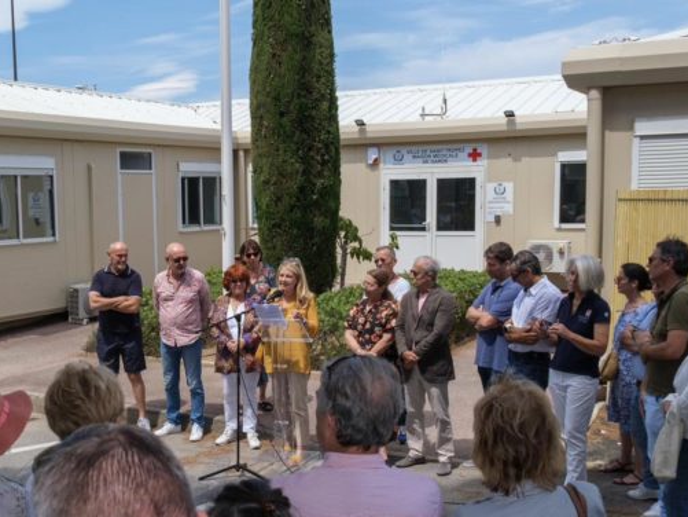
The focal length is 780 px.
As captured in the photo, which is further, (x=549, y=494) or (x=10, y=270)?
(x=10, y=270)

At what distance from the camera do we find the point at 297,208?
1197 cm

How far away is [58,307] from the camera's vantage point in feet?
44.8

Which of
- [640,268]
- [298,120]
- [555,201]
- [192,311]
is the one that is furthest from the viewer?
[555,201]

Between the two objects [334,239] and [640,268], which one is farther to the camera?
[334,239]

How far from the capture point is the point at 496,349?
20.9 feet

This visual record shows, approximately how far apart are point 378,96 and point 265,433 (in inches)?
606

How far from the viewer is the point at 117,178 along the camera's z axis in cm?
1462

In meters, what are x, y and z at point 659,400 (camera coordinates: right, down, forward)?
(1.95, 0.88, 4.85)

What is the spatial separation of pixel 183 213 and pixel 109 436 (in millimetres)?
15067

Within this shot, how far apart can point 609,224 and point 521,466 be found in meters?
6.18

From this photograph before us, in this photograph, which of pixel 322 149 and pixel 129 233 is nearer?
pixel 322 149

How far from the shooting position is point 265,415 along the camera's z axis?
8.04 m

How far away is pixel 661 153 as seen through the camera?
801 cm

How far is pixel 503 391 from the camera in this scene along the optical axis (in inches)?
110

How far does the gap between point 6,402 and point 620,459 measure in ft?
16.3

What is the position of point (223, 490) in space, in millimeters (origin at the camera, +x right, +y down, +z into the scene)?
(-282, 539, 1824)

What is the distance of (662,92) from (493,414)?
6327 millimetres

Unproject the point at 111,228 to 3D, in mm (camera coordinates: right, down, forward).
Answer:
(-4308, -548, 14524)

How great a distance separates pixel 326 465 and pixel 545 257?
483 inches

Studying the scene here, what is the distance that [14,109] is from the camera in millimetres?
13870

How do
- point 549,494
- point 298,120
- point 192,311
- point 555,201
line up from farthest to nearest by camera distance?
point 555,201 > point 298,120 > point 192,311 > point 549,494

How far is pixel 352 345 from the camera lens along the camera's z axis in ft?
21.6
